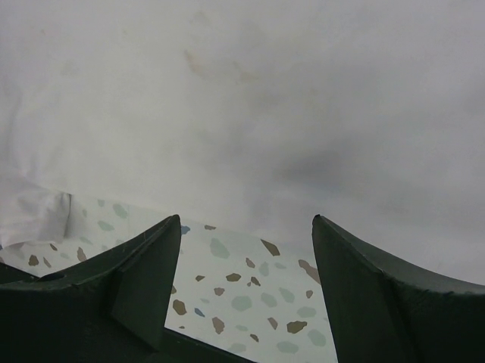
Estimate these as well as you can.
sideways offset the white cloth at (34, 212) vs gripper
20.9 cm to the left.

In gripper-forward terms, how far away is the white cloth at (34, 212) from the tips?
Approximately 8.3 cm.

